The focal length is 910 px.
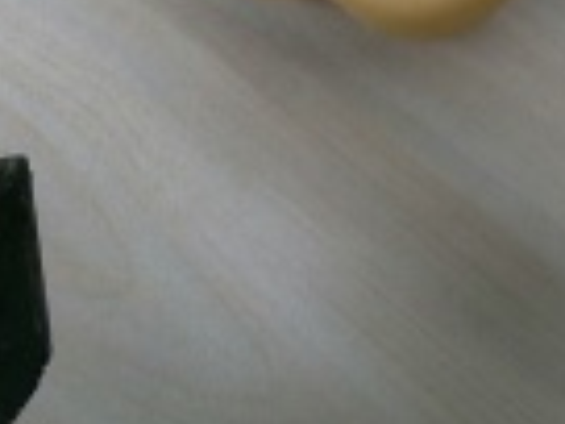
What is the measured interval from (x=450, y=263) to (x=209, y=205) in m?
0.042

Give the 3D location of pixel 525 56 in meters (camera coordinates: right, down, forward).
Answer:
(0.040, -0.025, 0.142)

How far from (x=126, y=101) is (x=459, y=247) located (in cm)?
6.1

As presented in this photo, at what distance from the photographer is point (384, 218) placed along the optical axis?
0.150 meters

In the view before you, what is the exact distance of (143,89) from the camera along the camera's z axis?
0.154 meters

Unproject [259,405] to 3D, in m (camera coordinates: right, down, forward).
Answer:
(-0.003, 0.033, 0.160)

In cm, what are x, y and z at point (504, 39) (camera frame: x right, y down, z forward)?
(3.6, -2.8, 14.2)

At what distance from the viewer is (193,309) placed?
15.9 centimetres

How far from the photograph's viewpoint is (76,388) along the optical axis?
165 mm

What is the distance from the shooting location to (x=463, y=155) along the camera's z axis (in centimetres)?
14.6

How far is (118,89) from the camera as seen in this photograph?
0.155 metres

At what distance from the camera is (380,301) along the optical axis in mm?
153

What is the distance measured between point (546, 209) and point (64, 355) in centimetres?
8.6

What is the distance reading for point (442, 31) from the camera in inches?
4.67

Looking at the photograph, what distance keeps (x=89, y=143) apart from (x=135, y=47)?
0.059 ft

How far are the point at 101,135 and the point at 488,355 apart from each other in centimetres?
7.5

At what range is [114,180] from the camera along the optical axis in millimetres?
158
